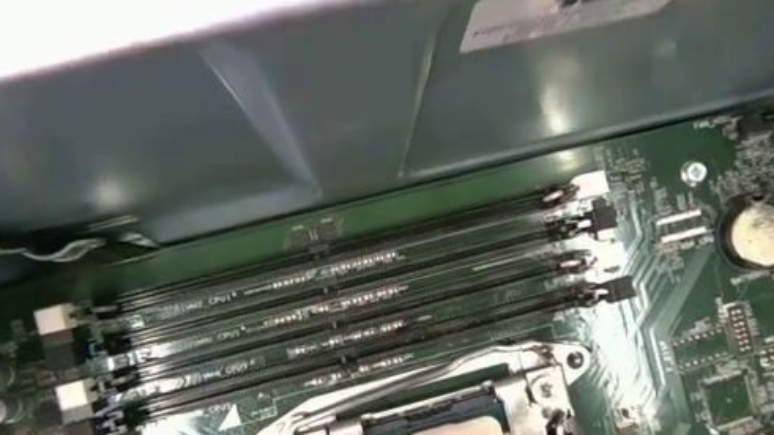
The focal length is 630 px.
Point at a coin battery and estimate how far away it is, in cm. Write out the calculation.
Location: (752, 232)
Opposite edges: (758, 200), (758, 268)
Size in the image = 268 - 200 = 68 px
Real size ≈ 2.1 cm
Distance = focal length * real size / size in the image = 630 * 2.1 / 68 = 19.5 cm
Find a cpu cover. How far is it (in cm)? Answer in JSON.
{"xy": [558, 431], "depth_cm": 18.3}
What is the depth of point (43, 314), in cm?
15.8
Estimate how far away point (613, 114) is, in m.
0.16
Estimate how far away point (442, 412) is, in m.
0.18
